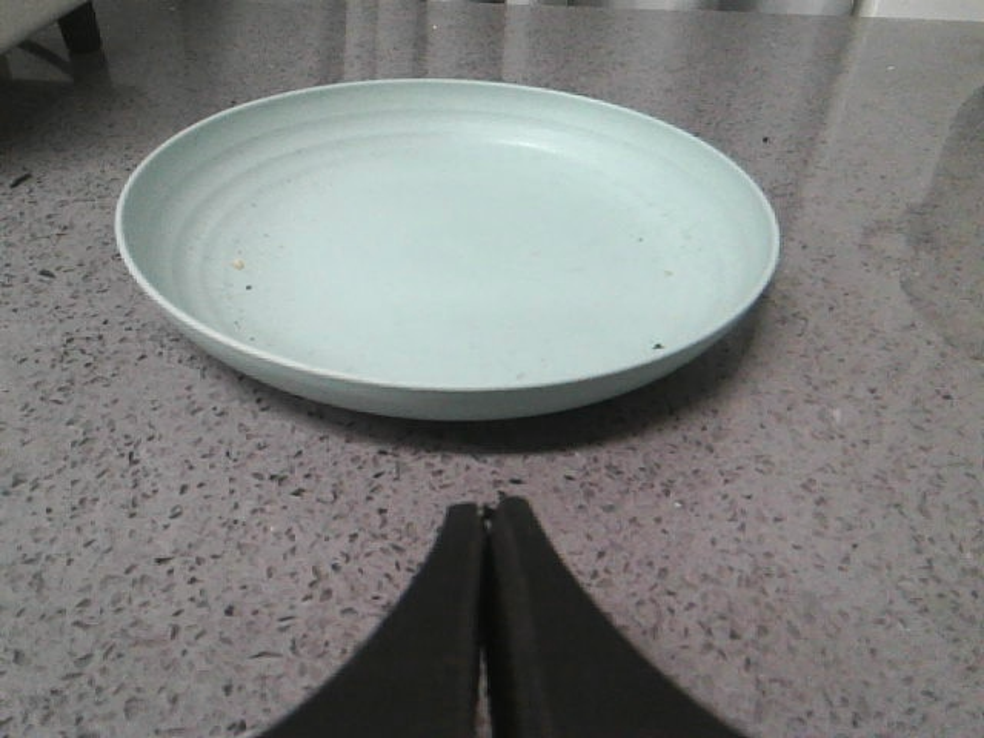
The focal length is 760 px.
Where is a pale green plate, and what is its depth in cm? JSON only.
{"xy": [449, 249], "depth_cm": 25.9}
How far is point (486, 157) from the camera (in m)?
0.32
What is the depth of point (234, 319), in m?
0.22
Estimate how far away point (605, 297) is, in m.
0.24
